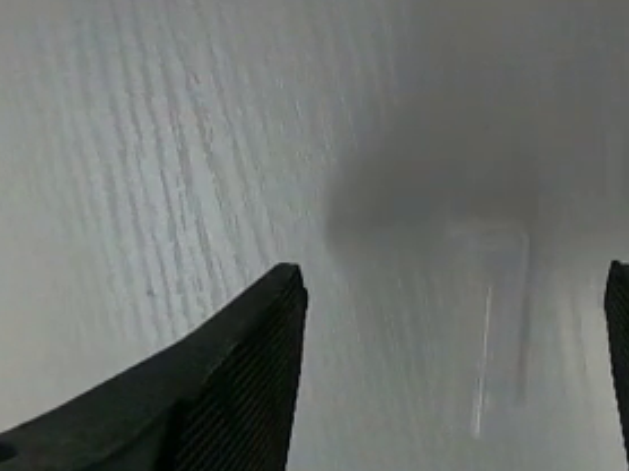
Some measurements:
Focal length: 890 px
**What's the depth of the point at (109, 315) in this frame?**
Roughly 18.1 cm.

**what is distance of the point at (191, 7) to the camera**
Roughly 15.5 cm.

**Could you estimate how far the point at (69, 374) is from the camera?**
Roughly 18.7 cm.

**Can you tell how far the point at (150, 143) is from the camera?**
Roughly 16.6 cm.

